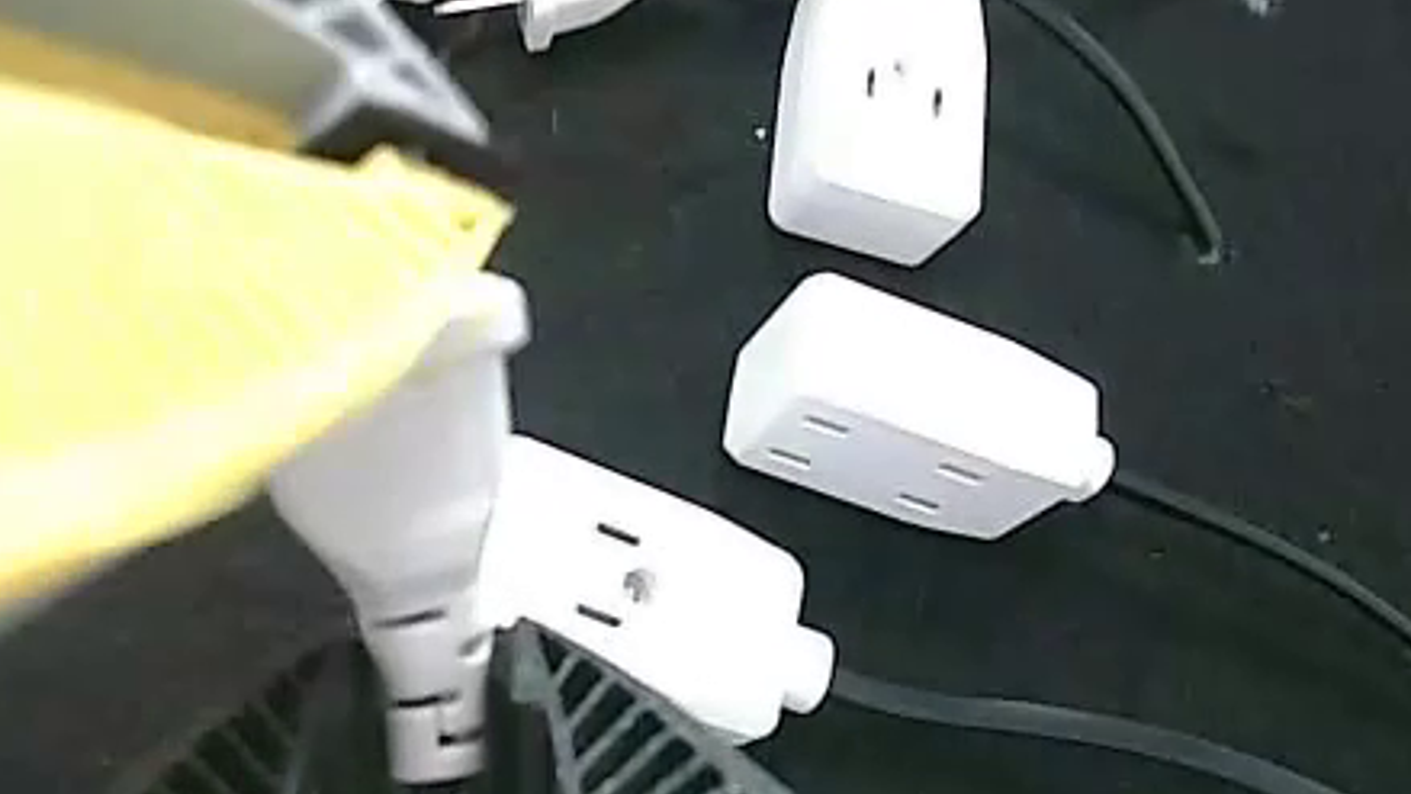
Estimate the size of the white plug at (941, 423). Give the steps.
Actual size ≈ 5.7 cm
Endpoints: (739, 353), (1107, 480)
Size in pixels = sqrt((1107 - 739)^2 + (480 - 353)^2) = 389 px
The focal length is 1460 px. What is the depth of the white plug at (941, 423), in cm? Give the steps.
Distance from the camera = focal length * actual size / size in pixels = 1460 * 5.7 / 389 = 21.4 cm
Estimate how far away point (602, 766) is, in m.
0.105
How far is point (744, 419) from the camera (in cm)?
22.0
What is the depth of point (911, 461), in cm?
21.3
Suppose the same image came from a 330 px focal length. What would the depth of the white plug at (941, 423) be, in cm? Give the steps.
Distance from the camera = focal length * actual size / size in pixels = 330 * 5.7 / 389 = 4.8 cm
